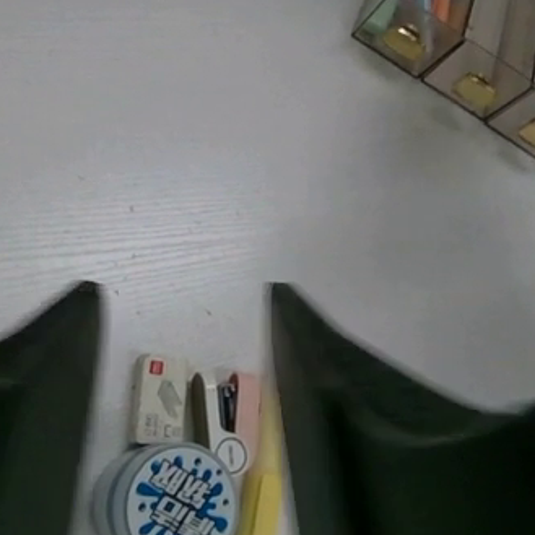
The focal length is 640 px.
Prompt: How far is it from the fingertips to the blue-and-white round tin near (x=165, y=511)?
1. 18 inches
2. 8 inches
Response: 2

